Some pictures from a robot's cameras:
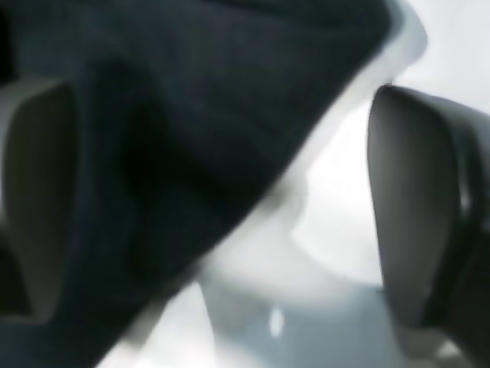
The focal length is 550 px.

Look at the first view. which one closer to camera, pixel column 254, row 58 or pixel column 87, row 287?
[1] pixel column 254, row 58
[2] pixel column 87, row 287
1

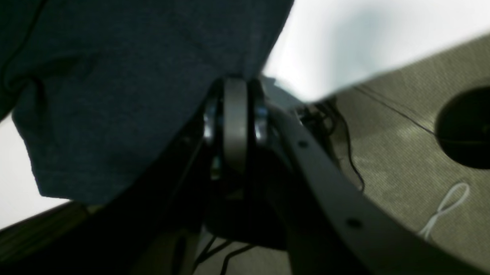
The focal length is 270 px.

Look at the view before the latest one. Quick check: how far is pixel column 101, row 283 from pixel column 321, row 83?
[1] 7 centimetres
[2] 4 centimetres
1

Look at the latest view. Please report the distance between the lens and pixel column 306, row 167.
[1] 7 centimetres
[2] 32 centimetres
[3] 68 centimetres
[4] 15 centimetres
1

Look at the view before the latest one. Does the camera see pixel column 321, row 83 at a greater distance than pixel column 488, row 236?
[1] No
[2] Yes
2

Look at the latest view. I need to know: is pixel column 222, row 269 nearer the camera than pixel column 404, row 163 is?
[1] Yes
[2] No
2

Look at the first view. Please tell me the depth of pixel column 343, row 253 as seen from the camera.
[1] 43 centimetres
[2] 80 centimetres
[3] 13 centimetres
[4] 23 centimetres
3

